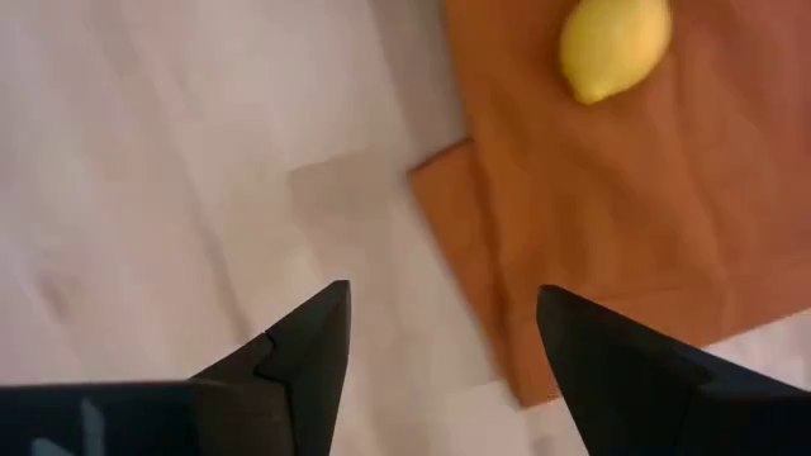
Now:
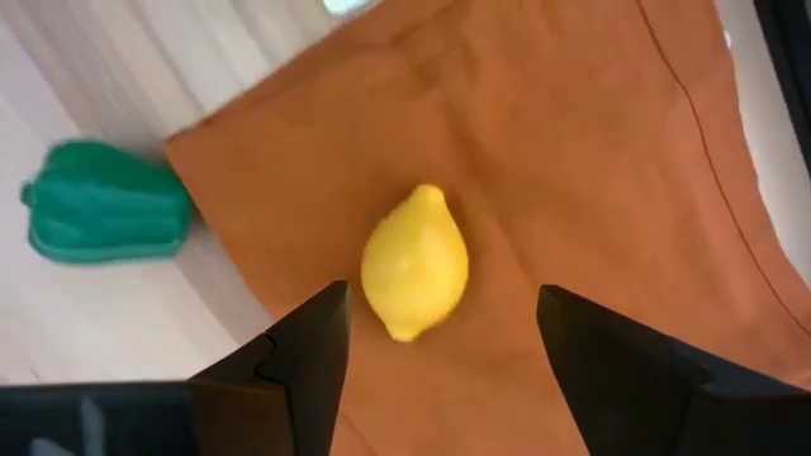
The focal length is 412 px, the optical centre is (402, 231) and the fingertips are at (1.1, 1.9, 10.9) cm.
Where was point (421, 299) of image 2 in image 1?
[632, 50]
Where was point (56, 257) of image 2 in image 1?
out of view
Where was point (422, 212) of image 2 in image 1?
out of view
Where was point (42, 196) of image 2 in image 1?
out of view
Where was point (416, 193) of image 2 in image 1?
out of view
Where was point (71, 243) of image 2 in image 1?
out of view
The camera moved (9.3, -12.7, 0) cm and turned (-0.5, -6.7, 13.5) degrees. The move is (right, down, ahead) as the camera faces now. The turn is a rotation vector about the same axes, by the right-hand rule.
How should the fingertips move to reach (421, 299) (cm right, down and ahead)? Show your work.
In image 1: (632, 50)
Lens distortion: small
Without the rotation = (632, 50) rotated by (0.5, 6.7, -13.5) degrees = (646, -26)
Shift in y = -26 - 299 = -325 px
Pixels from centre = -26 - 231 = -257 px
Depth = (focal length * move down - pixels from centre * move ahead) / shift = (412 * (-12.7) - (-257) * 0) / (-325) = (-5232.4 - 0) / (-325) = -5232.4 / (-325) = 16.1 cm
Right of the camera = (x - centre x) * depth / focal length = (421 - 402) * 16.1 / 412 = 0.7 cm
Down from the camera = (y - centre y) * depth / focal length = (299 - 231) * 16.1 / 412 = 2.7 cm
From the fingertips = (right, down, depth) - fingertips = (0.7, 2.7, 16.1) - (1.1, 1.9, 10.9) = (-0.4, 0.8, 5.2) cm
If I closed now, would that point be between the fingertips? no
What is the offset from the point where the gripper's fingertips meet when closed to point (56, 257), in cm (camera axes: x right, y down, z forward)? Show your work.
In image 1: out of view, so can't triangulate
Depth by eye: about 15.7 cm
Right of the camera: about -13.4 cm
Down from the camera: about 1.0 cm
From the fingertips = (right, down, depth) - fingertips = (-13.4, 1.0, 15.7) - (1.1, 1.9, 10.9) = (-14.5, -0.9, 4.8) cm
If I closed now, would that point be between the fingertips? no
